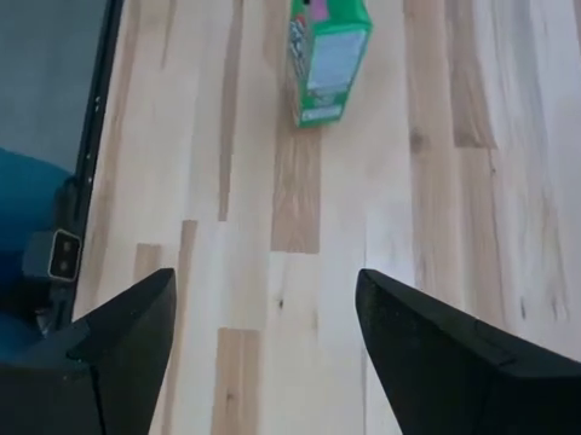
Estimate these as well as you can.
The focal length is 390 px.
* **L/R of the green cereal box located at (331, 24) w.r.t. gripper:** Right.
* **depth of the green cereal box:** 278 millimetres.
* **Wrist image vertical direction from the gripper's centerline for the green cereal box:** Up.
